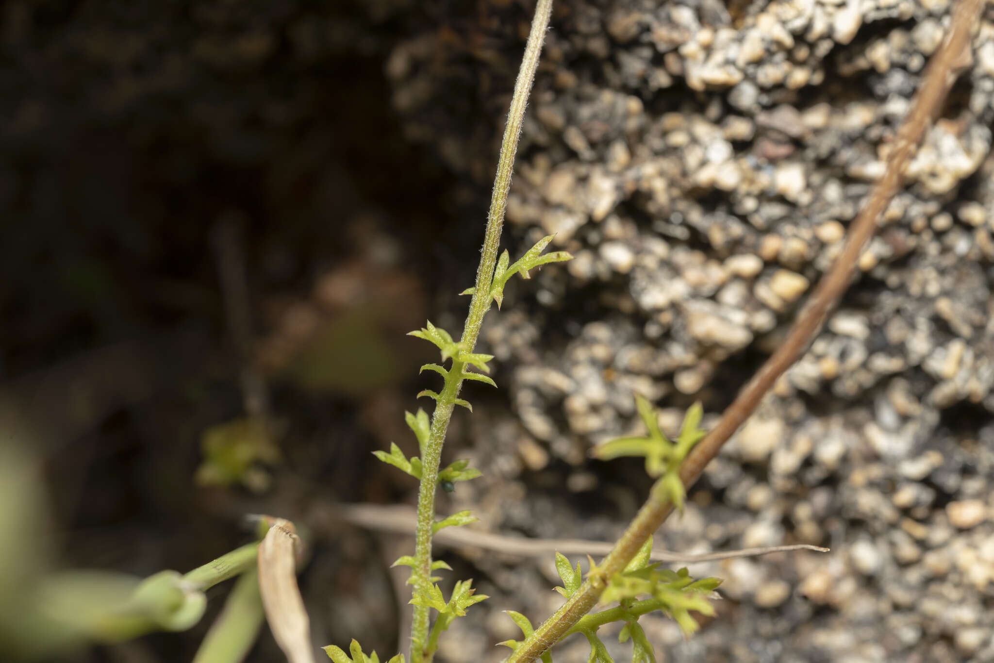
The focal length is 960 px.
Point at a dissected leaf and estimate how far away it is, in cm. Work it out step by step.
Location: (523, 266)
Opposite edges: (474, 290), (564, 251)
Span in the image = √((564 - 474)² + (290 - 251)²) = 98 px
True span ≈ 1.1 cm
Depth = focal length · true span / span in the image = 960 · 1.1 / 98 = 10.8 cm
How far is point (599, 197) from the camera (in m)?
0.14
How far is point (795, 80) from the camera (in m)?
0.13
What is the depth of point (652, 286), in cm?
14.1
